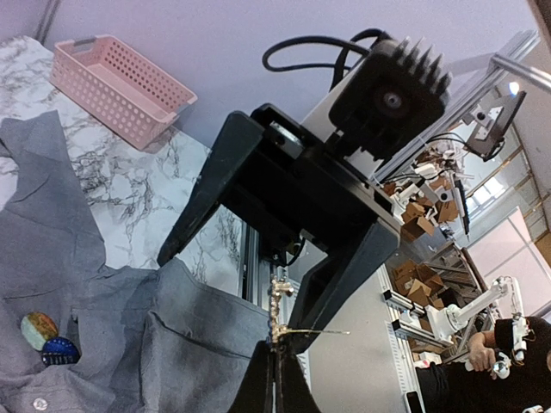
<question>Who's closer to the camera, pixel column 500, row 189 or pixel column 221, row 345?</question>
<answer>Pixel column 221, row 345</answer>
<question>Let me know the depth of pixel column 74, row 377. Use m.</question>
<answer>~0.198m</answer>
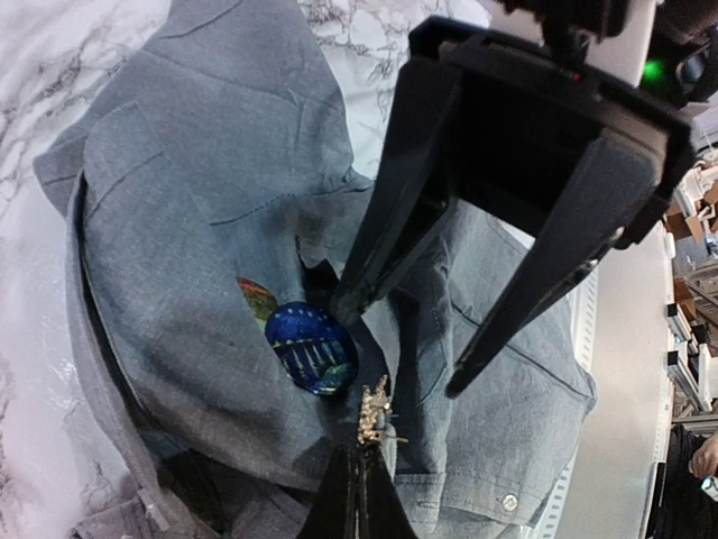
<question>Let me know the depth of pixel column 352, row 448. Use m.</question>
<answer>~0.086m</answer>
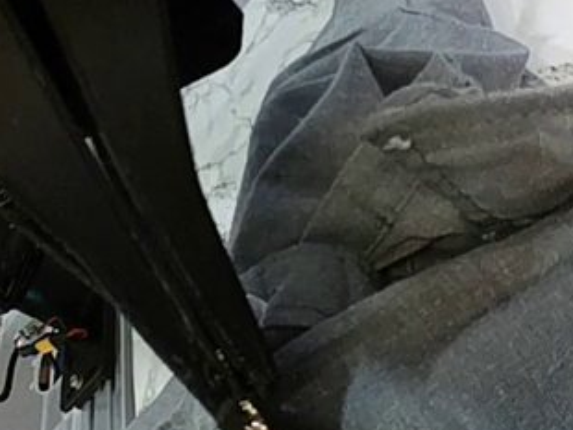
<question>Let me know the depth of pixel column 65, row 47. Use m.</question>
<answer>~0.082m</answer>
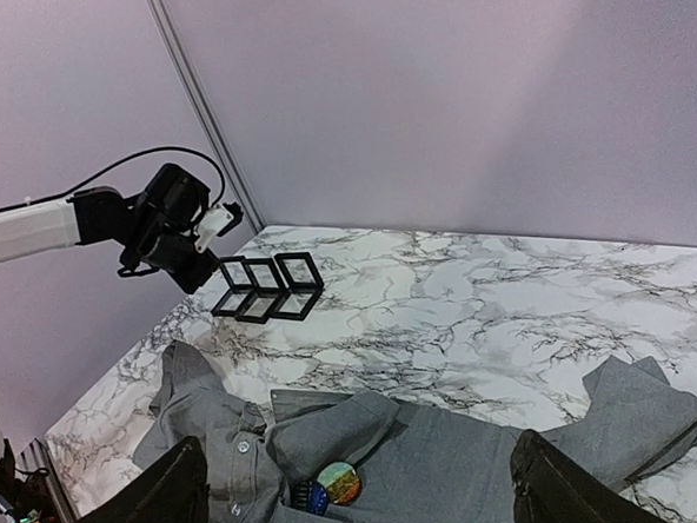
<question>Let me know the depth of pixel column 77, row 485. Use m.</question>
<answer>~0.444m</answer>
